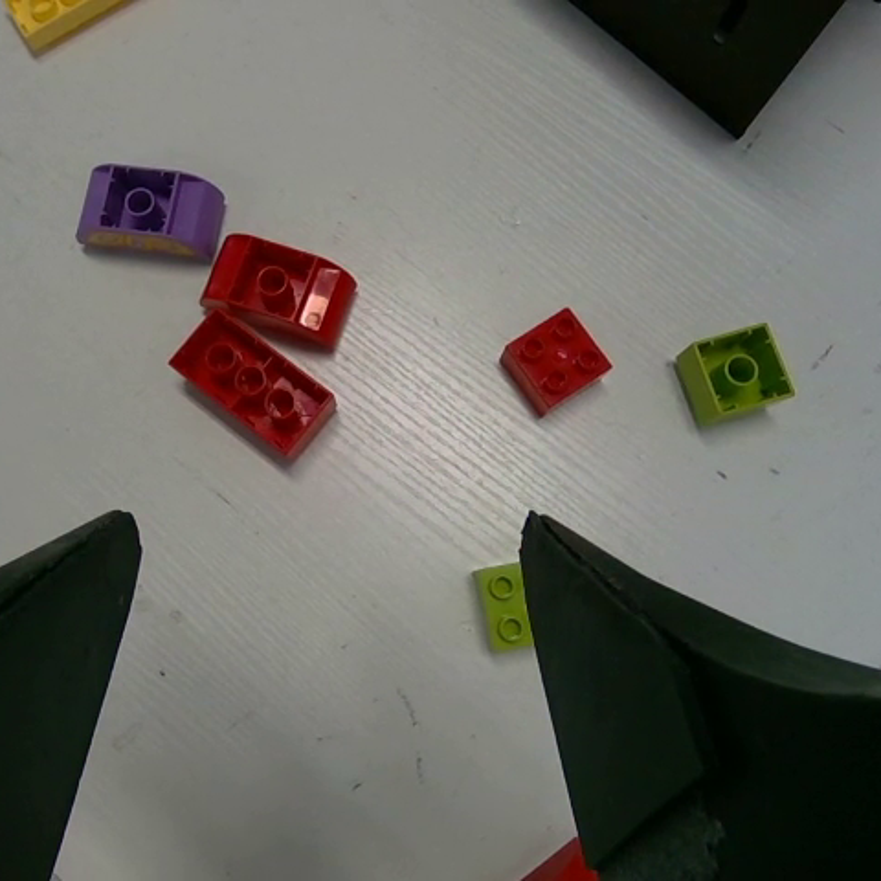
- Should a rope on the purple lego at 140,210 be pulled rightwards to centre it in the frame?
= yes
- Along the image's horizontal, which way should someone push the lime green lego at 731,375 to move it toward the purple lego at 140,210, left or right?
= left
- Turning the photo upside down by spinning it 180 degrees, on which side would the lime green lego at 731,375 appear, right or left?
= left
